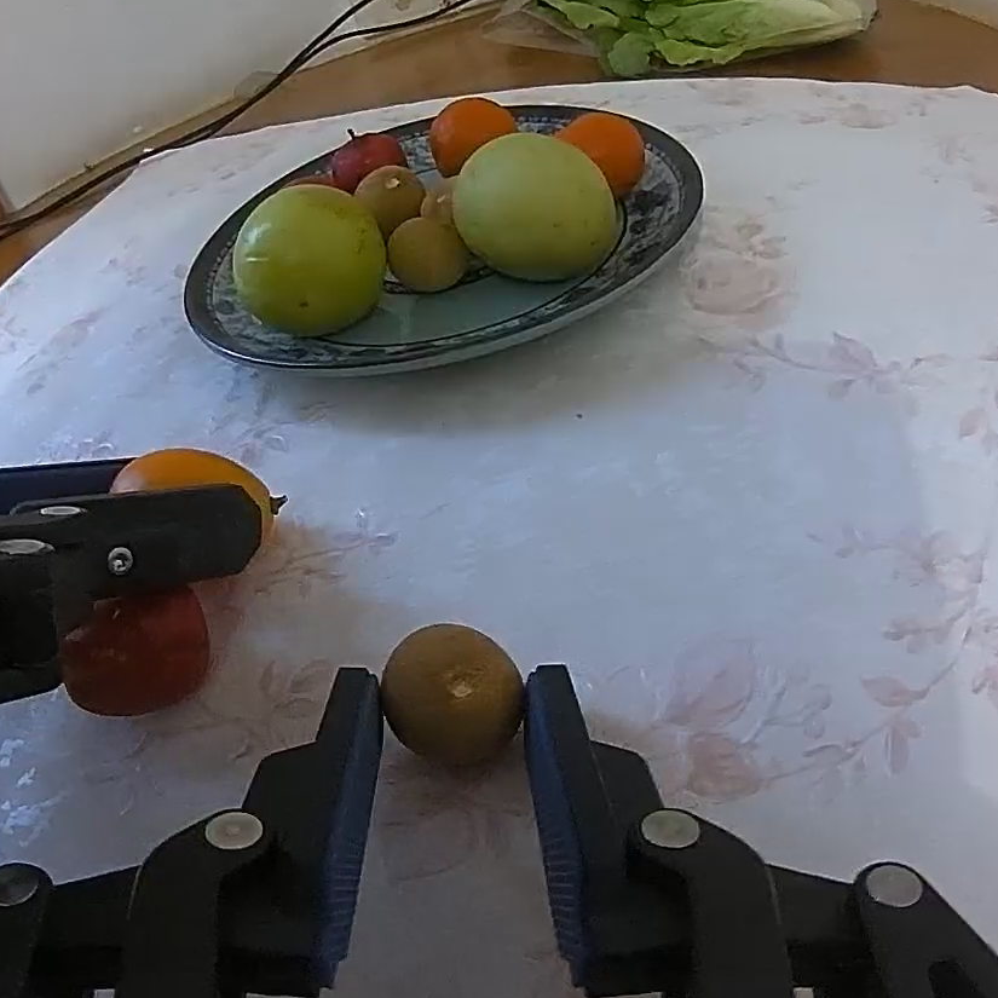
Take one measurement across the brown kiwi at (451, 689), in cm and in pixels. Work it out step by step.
Physical span ≈ 2.4 cm
Edges: (451, 624), (451, 769)
Span in the image = 769 − 624 = 145 px
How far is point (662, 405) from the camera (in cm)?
17.5
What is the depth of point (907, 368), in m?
0.164
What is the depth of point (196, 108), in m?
0.531
